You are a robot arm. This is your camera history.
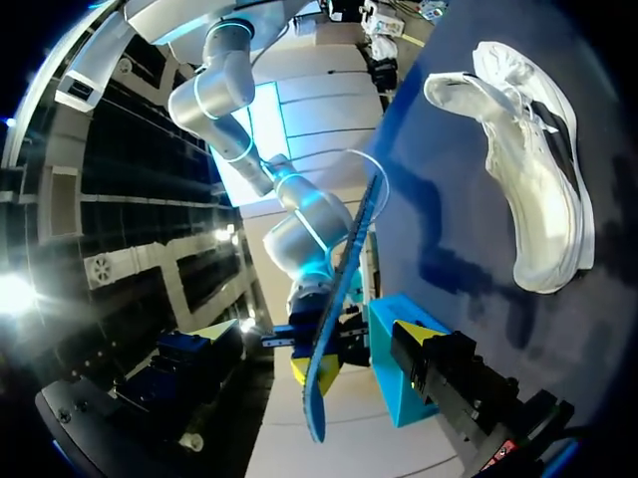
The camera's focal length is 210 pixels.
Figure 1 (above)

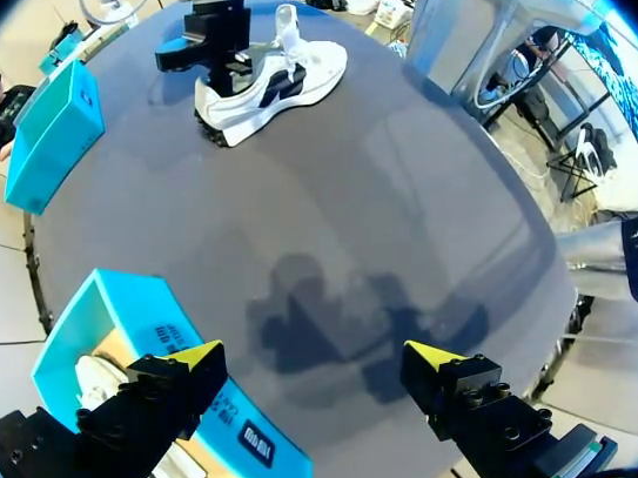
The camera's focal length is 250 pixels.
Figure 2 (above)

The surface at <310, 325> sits 12.4 inches from the camera.
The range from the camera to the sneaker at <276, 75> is 12.1 inches.
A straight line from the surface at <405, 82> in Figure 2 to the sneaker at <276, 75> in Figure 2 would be 10.7 inches long.
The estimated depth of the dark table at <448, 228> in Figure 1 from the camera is 15.6 inches.
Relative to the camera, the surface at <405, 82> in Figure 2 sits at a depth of 16.3 inches.
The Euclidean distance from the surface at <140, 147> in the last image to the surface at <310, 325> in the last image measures 17.6 inches.
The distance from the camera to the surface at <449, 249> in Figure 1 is 15.8 inches.
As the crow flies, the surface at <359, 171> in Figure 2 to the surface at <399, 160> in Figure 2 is 3.0 inches.
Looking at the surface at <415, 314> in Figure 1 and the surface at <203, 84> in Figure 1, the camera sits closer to the surface at <203, 84> in Figure 1.
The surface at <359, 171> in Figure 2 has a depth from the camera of 14.4 inches.
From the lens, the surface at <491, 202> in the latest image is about 14.5 inches away.
